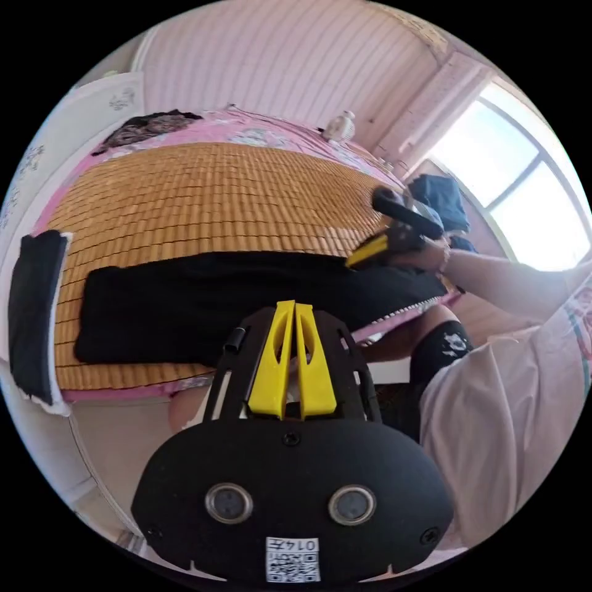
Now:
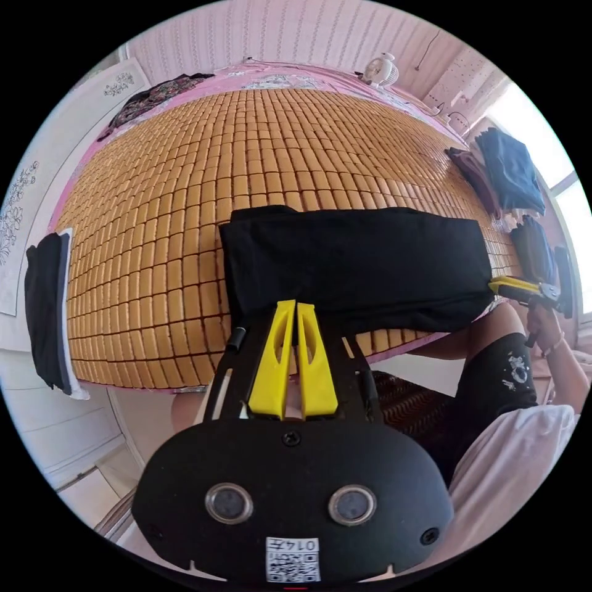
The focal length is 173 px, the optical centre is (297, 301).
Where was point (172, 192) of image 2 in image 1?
[184, 225]
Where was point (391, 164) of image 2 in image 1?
[338, 215]
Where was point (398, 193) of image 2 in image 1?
[342, 237]
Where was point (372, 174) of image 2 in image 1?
[325, 224]
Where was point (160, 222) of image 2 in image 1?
[175, 246]
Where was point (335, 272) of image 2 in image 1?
[306, 286]
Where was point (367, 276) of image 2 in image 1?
[325, 288]
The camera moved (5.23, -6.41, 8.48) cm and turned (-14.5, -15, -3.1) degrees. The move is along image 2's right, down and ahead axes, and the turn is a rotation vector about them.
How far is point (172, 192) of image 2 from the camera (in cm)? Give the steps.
Match in image 1: (184, 225)
Lens distortion: too large to triangulate
Depth: about 19.0 cm
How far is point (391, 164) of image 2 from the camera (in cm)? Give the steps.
Match in image 1: (338, 215)
Lens distortion: too large to triangulate
Depth: about 25.9 cm
